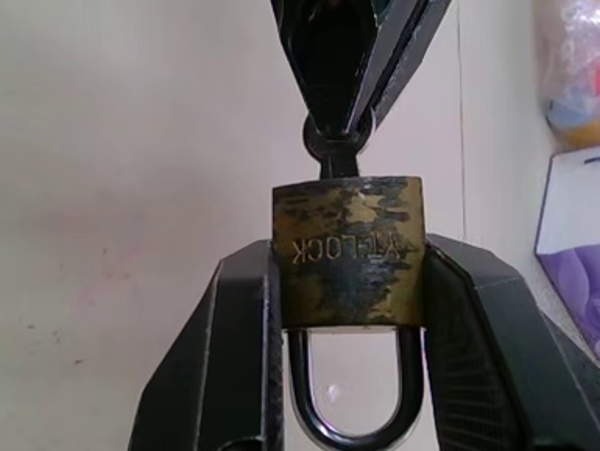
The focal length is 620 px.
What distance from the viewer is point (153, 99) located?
0.564ft

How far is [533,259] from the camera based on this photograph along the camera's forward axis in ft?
1.228

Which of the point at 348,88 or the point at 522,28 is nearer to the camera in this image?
the point at 348,88

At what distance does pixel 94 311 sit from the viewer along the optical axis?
0.149 metres

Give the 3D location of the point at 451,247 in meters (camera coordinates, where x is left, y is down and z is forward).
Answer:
(-0.021, 0.003, 0.089)

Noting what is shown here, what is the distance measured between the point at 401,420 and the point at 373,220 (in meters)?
0.030

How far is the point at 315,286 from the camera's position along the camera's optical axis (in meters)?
0.091

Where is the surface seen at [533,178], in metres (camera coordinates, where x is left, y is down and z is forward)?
(-0.145, -0.029, 0.397)

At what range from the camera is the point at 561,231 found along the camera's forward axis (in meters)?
0.374

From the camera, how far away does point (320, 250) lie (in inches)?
3.61

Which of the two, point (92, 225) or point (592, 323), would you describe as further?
point (592, 323)

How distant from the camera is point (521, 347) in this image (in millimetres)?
67

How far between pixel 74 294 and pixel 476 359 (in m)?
0.106

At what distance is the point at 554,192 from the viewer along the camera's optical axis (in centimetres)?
39.8

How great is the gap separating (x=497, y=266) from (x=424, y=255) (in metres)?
0.012

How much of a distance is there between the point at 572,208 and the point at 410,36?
313mm

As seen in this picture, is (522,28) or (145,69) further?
(522,28)

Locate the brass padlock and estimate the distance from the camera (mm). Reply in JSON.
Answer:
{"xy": [346, 252], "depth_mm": 91}
